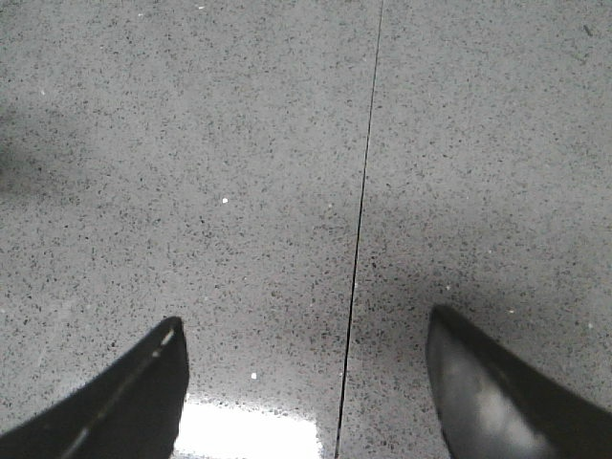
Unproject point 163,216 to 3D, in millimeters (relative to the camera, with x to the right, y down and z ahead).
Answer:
(-107, -1, 362)

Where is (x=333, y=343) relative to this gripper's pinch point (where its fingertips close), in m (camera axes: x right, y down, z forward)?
(0.018, 0.056, 0.215)

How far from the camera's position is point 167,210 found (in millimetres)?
363

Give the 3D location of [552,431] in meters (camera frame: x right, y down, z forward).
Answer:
(0.034, 0.029, 0.065)

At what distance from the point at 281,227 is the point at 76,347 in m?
0.170

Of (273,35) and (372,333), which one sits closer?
(372,333)

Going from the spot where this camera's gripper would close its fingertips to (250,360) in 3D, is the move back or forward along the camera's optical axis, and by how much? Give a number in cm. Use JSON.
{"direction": "forward", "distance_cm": 21.5}

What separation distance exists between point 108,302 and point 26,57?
0.228 meters

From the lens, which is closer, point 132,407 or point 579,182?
point 132,407

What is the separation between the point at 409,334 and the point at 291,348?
0.275 ft

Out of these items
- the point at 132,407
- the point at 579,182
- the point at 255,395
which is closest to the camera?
the point at 132,407

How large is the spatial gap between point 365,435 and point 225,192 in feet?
0.656

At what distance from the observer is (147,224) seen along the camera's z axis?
0.361 metres

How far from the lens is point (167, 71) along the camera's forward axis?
397 mm

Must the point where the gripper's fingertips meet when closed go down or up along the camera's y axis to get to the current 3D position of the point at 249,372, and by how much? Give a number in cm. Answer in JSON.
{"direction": "down", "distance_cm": 7.5}

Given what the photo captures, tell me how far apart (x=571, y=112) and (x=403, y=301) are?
0.201 meters

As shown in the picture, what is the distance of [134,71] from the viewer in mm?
398

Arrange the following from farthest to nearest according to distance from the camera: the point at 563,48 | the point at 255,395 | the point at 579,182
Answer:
the point at 563,48 → the point at 579,182 → the point at 255,395

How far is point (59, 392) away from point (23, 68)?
0.879ft

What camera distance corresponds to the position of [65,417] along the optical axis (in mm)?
73

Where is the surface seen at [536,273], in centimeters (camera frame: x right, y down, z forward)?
(16.7, 4.0, 33.8)

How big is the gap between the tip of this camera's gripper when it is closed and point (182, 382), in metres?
0.032

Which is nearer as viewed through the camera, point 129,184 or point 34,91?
point 129,184

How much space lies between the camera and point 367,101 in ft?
1.250

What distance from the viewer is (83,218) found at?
36.5cm

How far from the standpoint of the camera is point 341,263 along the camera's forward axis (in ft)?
1.137

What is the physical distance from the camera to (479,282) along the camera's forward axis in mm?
339
